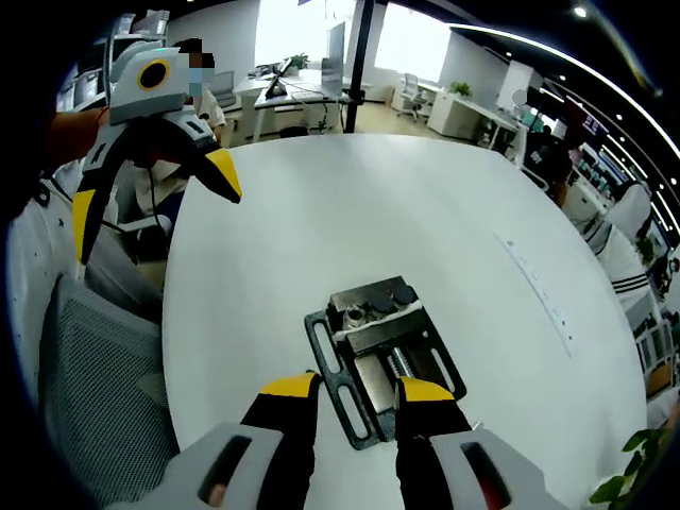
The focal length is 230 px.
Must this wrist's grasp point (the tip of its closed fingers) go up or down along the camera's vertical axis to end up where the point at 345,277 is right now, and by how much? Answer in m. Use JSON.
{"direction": "up", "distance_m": 0.052}

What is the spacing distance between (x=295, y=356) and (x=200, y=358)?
0.359ft

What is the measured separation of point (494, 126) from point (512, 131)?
0.383 metres

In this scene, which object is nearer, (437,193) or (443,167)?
(437,193)

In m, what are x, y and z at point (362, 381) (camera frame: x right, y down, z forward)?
(0.009, 0.099, 0.182)

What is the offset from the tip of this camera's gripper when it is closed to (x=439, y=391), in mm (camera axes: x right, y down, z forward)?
(33, -10, -45)

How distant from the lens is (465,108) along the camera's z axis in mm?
2571

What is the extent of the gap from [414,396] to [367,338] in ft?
0.364

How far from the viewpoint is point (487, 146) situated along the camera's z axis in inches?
117.64

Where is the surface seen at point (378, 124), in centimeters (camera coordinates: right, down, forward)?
(37.6, -206.6, 271.5)

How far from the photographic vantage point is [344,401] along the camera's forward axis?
18.9 cm

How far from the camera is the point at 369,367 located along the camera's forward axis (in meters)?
0.189

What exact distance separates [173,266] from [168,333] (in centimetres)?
10.2

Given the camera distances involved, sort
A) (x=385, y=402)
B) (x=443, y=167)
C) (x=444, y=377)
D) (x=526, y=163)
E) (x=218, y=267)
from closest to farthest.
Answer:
1. (x=385, y=402)
2. (x=444, y=377)
3. (x=218, y=267)
4. (x=443, y=167)
5. (x=526, y=163)

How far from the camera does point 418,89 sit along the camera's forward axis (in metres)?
2.820

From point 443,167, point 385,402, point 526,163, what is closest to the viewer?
point 385,402

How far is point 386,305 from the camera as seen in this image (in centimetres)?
18.9

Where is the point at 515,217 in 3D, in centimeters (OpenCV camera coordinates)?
(41.1, -13.2, 44.7)

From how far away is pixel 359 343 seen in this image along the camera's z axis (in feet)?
0.606

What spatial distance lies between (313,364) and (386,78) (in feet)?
15.726

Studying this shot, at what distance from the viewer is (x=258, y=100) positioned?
466mm

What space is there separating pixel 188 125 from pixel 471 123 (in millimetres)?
4187

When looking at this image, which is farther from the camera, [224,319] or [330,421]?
[224,319]

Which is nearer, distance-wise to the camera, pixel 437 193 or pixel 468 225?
pixel 468 225

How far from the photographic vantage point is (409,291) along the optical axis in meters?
0.197

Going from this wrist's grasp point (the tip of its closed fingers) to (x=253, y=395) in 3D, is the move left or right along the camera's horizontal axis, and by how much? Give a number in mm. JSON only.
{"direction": "left", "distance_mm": 101}

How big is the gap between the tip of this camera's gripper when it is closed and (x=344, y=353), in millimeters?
82
